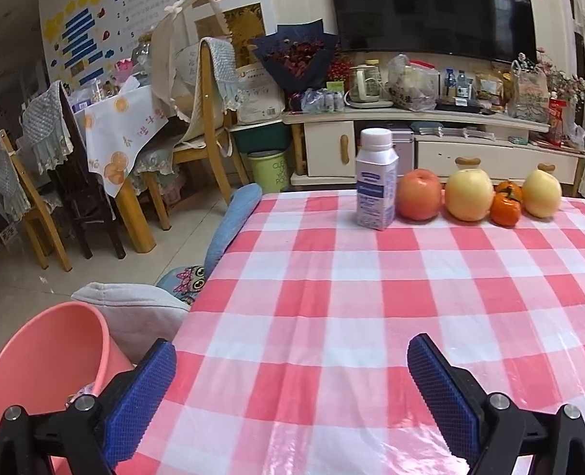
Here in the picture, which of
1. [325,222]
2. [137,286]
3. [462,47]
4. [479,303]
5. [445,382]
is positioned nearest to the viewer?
[445,382]

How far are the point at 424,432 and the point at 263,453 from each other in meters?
0.12

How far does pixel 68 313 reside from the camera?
0.850ft

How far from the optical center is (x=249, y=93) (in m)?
1.46

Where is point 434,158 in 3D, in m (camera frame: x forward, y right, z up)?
(1.307, 0.699, 0.400)

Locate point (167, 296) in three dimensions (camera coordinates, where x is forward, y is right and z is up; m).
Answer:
(0.332, -0.153, -0.070)

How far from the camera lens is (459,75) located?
125.8 cm

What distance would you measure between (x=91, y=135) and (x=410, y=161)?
1.45 meters

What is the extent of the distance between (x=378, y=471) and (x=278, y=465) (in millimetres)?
70

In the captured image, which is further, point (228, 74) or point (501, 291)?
point (228, 74)

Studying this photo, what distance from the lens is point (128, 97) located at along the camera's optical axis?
1064 mm

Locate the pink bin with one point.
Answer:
(40, 377)

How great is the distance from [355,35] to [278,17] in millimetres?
439

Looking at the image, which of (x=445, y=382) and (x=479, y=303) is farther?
(x=479, y=303)

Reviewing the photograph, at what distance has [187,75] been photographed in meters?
1.32

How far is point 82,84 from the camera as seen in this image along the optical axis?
5.491 feet

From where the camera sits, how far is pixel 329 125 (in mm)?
1345

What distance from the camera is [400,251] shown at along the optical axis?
0.35m
